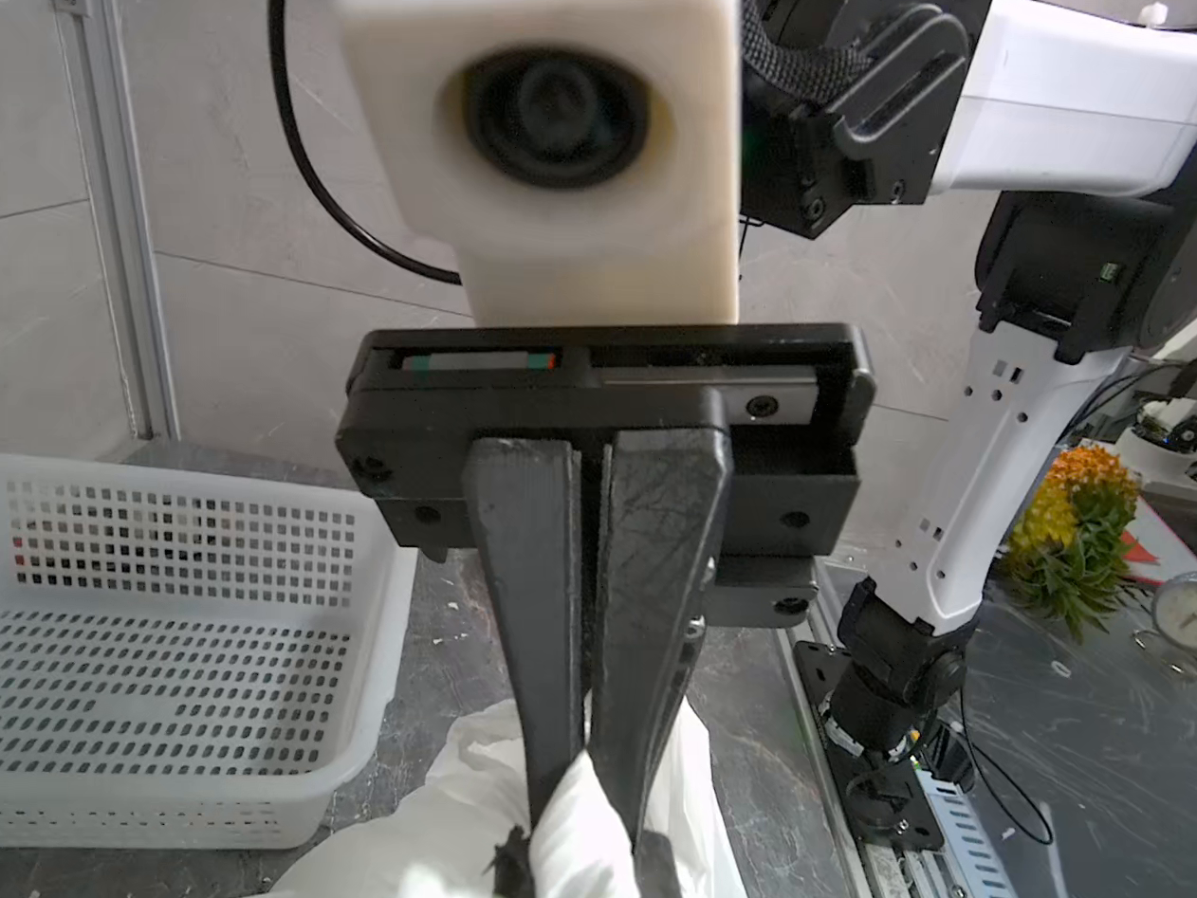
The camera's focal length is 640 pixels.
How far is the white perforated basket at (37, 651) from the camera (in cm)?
43.1
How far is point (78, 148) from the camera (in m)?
0.620
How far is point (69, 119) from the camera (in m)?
0.602
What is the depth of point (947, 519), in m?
0.416
